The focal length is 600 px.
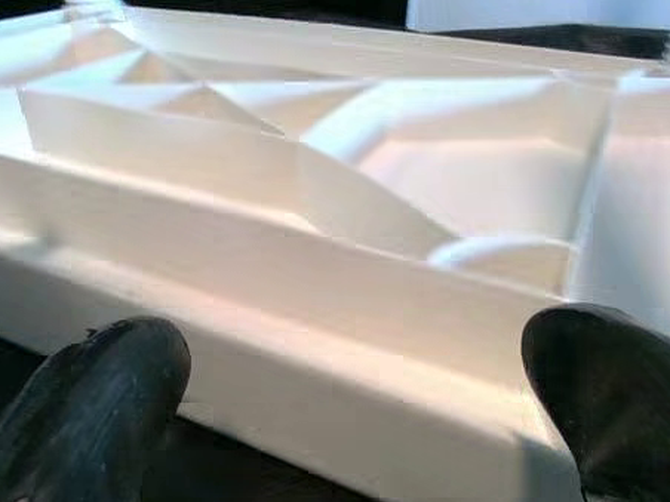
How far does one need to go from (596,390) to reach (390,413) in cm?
5.3

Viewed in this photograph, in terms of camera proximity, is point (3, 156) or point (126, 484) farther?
point (3, 156)

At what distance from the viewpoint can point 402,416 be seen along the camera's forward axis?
0.409 feet

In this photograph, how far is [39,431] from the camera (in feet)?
0.20

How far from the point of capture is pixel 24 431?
6.1cm

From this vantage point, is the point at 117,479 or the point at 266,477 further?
the point at 266,477

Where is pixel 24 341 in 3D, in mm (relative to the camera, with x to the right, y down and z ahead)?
(-94, 27, 173)

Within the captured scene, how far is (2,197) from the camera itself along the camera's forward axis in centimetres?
17.7

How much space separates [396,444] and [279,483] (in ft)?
0.11

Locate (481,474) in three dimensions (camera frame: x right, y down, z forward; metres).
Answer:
(0.030, 0.046, 0.120)

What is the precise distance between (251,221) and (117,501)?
0.08 metres

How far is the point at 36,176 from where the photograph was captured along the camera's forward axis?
168mm

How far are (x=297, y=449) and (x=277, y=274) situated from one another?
0.04 meters

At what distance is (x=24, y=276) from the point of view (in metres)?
0.17

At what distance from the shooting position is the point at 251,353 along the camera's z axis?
13.9cm

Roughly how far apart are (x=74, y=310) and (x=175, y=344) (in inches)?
3.21

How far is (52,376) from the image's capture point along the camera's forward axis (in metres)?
0.07

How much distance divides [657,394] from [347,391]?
0.07 metres

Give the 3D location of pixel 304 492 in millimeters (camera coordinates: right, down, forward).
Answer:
(-7, 59, 141)

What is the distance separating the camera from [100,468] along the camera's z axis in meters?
0.07

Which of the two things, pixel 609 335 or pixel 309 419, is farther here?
pixel 309 419
